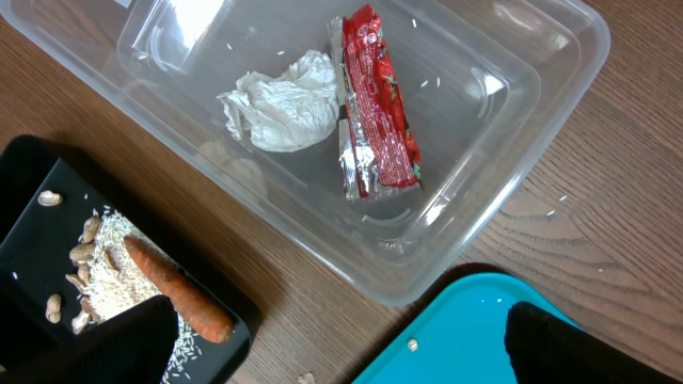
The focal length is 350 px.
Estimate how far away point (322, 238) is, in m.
0.299
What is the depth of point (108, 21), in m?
0.315
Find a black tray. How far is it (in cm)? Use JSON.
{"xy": [41, 229], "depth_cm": 33.2}
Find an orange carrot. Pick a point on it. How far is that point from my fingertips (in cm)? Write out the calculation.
Where the fingertips would meet: pixel (338, 315), depth ≈ 9.5 cm
Orange carrot: pixel (207, 319), depth ≈ 28.8 cm
Ahead = object depth - fingertip depth = 28.8 - 9.5 = 19.3 cm
Right of the fingertips ≈ -11.2 cm
Down from the fingertips ≈ 7.2 cm
Distance = √(ahead² + right² + down²) = √(19.3² + (-11.2)² + 7.2²) = 23.4 cm
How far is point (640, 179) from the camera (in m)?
0.266
